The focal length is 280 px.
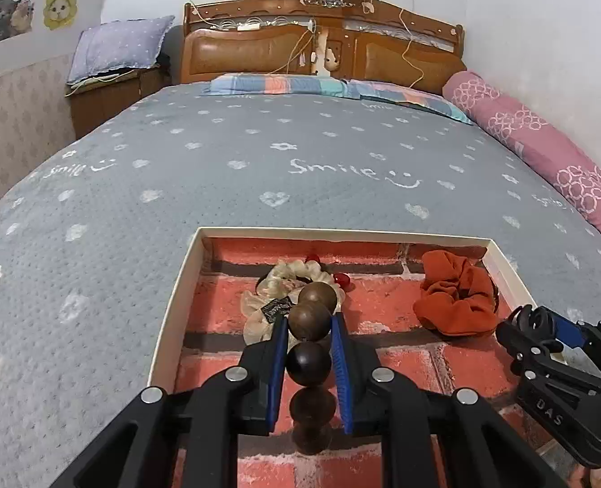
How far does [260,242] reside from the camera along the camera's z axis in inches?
10.40

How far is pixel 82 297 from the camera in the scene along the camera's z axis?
0.696 feet

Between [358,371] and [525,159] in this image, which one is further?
[525,159]

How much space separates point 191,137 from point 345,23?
139.5 centimetres

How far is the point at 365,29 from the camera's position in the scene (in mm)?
1292

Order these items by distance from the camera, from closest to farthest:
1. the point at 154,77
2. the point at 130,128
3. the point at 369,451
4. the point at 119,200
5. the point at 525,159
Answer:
the point at 369,451
the point at 119,200
the point at 130,128
the point at 525,159
the point at 154,77

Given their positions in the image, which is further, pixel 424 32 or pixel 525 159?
pixel 424 32

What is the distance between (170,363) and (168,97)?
1.25 metres

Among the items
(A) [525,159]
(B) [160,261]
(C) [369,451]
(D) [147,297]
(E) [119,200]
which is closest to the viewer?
(C) [369,451]

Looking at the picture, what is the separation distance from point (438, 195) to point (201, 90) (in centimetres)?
116.4

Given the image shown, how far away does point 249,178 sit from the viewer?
0.42 m

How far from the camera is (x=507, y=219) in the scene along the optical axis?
1.292 ft

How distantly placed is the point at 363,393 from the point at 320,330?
0.04 m

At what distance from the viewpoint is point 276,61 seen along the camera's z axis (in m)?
1.31

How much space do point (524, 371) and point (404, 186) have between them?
1.226 feet

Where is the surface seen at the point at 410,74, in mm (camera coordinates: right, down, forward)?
(640, -1009, 1327)

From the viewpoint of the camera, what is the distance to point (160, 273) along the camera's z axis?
0.828 ft

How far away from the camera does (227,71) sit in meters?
1.33

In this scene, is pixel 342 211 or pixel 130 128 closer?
pixel 342 211

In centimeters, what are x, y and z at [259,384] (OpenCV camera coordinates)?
(-1.2, 4.1, 7.3)

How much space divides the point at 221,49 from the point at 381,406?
1.75 metres

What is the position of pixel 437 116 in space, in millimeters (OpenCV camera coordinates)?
(621, -589, 1066)

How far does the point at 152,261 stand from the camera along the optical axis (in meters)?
0.26
